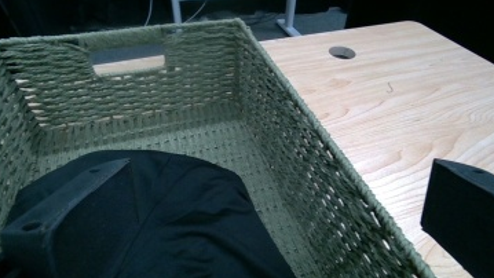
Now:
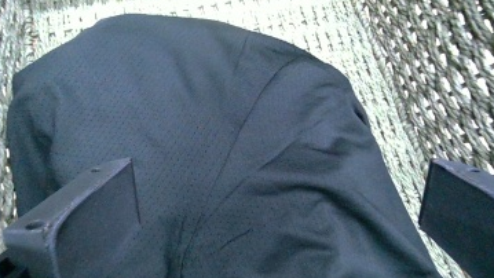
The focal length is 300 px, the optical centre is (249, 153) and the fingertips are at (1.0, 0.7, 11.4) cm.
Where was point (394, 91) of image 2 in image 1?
[276, 182]
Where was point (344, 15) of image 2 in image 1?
[243, 141]
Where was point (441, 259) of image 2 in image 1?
out of view
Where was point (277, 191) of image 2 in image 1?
[177, 238]
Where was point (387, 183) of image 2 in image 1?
[263, 236]
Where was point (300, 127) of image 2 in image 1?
[198, 202]
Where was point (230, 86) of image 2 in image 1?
[154, 182]
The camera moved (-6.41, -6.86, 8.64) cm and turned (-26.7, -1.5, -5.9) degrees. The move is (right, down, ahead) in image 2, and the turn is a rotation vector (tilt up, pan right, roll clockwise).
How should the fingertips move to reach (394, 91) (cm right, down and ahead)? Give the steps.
In image 1: (276, 182)
Lens distortion: small
With the camera's turn undone = (276, 182) rotated by (26.7, 1.5, 5.9) degrees = (290, 40)
Shift in x = 290 - 394 = -104 px
Pixels from centre = 290 - 249 = 41 px
Depth = (focal length * move right - pixels from centre * move ahead) / shift = (300 * (-6.41) - 41 * 8.64) / (-104) = (-1923 - 354.24) / (-104) = -2277.24 / (-104) = 21.9 cm
Right of the camera = (x - centre x) * depth / focal length = (394 - 249) * 21.9 / 300 = 10.6 cm
Down from the camera = (y - centre y) * depth / focal length = (91 - 153) * 21.9 / 300 = -4.5 cm
Offset = (right, down, depth) - fingertips = (10.6, -4.5, 21.9) - (1.0, 0.7, 11.4) = (9.6, -5.2, 10.5) cm
Between the fingers? no
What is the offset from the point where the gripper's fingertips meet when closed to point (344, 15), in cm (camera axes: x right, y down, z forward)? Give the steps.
In image 1: (243, 141)
Lens distortion: small
With the camera's turn undone = (243, 141) rotated by (26.7, 1.5, 5.9) degrees = (260, -13)
Shift in x = 260 - 344 = -84 px
Pixels from centre = 260 - 249 = 11 px
Depth = (focal length * move right - pixels from centre * move ahead) / shift = (300 * (-6.41) - 11 * 8.64) / (-84) = (-1923 - 95.04) / (-84) = -2018.04 / (-84) = 24.0 cm
Right of the camera = (x - centre x) * depth / focal length = (344 - 249) * 24.0 / 300 = 7.6 cm
Down from the camera = (y - centre y) * depth / focal length = (15 - 153) * 24.0 / 300 = -11.0 cm
Offset = (right, down, depth) - fingertips = (7.6, -11.0, 24.0) - (1.0, 0.7, 11.4) = (6.6, -11.7, 12.6) cm
Between the fingers? no
